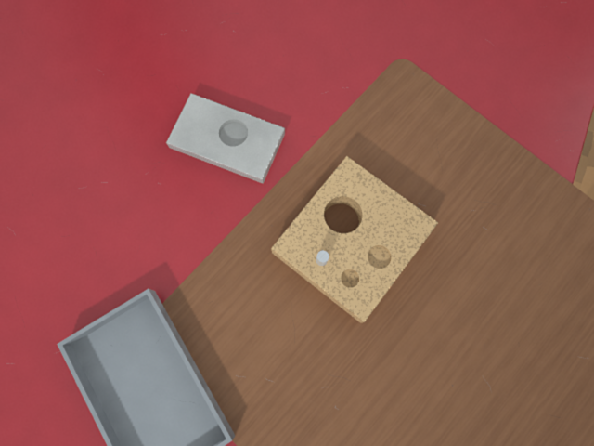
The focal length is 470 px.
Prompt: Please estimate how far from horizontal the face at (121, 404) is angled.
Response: Approximately 0 deg

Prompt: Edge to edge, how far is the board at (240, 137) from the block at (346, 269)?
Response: Approximately 45 mm

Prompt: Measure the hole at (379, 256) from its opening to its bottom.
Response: Approximately 5 mm

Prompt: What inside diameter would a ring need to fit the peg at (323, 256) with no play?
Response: Approximately 9 mm

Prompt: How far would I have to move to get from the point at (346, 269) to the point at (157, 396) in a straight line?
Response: Approximately 175 mm

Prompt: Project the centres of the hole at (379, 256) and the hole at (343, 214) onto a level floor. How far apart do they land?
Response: Approximately 44 mm

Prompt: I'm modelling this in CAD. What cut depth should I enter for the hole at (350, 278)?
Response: Approximately 6 mm

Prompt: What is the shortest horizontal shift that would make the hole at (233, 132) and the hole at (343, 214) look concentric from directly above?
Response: Approximately 119 mm

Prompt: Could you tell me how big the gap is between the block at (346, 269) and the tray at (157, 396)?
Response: Approximately 97 mm

